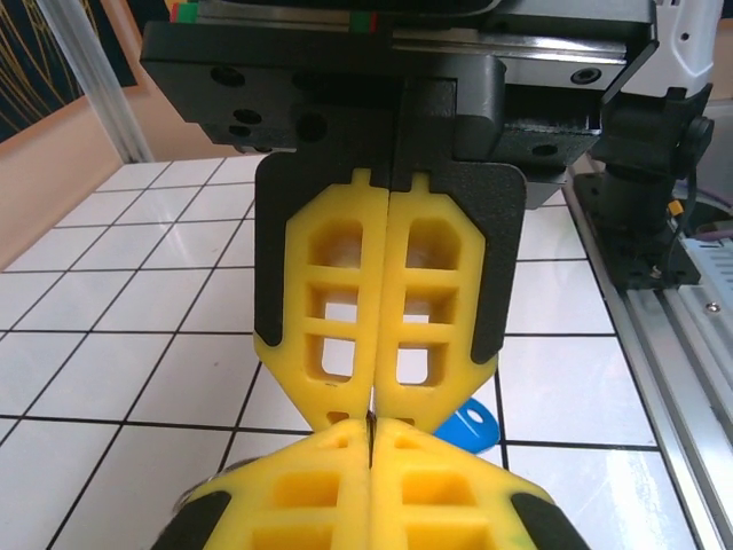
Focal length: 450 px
Tell which is farther away: the spot at (183, 347) or the spot at (54, 117).
The spot at (54, 117) is further.
Tell which is farther away: the spot at (557, 165) or the spot at (434, 342).
The spot at (557, 165) is further.
Tell which is farther away: the spot at (116, 525) or the spot at (343, 511).
The spot at (116, 525) is further.
how far between the spot at (183, 347) and the spot at (434, 342)
Give it in centimeters.
It comes to 38.5 cm.
So how far is the spot at (377, 383) from the spot at (343, 511), in centimeters?
The distance is about 3.6 cm.
